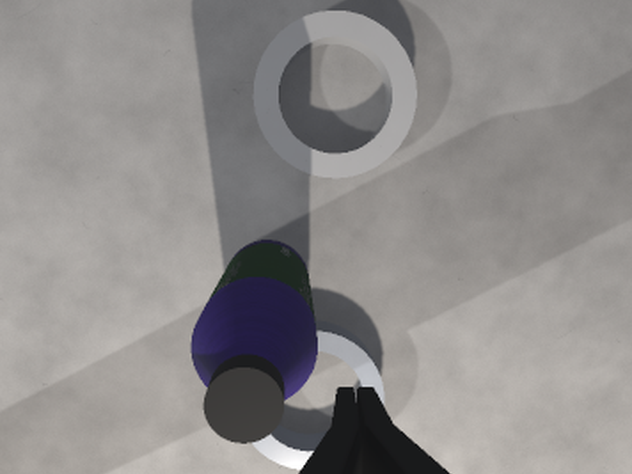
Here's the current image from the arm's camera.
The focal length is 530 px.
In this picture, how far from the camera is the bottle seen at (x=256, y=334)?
Maybe 22.6 centimetres.
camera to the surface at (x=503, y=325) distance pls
That's 40.4 centimetres.
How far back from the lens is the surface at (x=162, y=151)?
The surface at (x=162, y=151) sits about 37.2 centimetres away.
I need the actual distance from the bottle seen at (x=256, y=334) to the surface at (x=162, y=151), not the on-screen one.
Roughly 19.7 centimetres in a straight line.
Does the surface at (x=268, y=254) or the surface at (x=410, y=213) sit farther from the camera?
The surface at (x=410, y=213), I'd say.
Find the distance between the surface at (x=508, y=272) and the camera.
39.8 centimetres from the camera.
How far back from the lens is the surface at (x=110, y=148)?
The depth is 37.0 centimetres.
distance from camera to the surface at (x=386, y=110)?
The camera is 36.8 centimetres from the surface at (x=386, y=110).
